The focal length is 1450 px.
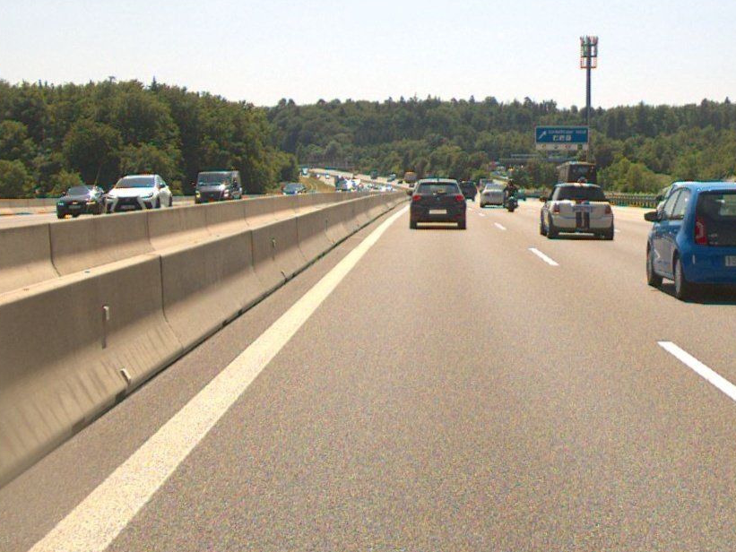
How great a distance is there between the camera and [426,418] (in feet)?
30.0

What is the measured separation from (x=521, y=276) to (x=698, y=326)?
7607mm

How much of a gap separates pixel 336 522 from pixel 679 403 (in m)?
4.00

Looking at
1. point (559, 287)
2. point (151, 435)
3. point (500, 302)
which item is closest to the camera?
point (151, 435)

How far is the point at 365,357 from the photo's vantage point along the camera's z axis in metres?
12.3

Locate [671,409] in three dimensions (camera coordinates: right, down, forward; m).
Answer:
(2.00, 0.84, 9.51)

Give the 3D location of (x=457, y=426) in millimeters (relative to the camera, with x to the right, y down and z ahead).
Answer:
(551, 875, 8925)

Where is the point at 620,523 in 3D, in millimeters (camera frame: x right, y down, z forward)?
(1120, 1046, 6448)

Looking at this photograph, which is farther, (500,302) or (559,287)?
(559,287)

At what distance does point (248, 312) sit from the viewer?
1614cm

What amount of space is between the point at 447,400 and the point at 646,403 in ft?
4.40

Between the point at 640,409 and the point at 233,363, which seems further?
the point at 233,363

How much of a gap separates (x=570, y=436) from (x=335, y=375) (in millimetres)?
2950

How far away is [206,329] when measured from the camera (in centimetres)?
1332

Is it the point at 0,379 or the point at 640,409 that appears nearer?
the point at 0,379

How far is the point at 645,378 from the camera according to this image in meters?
10.9

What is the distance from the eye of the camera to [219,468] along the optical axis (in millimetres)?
7756

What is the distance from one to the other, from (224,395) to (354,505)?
3.44 m

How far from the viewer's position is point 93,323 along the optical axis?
31.7 ft

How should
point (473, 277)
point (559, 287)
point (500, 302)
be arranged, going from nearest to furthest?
1. point (500, 302)
2. point (559, 287)
3. point (473, 277)

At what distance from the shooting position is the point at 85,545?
612cm

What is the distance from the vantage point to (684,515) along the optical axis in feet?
21.6

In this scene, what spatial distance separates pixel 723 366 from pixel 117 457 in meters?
5.57
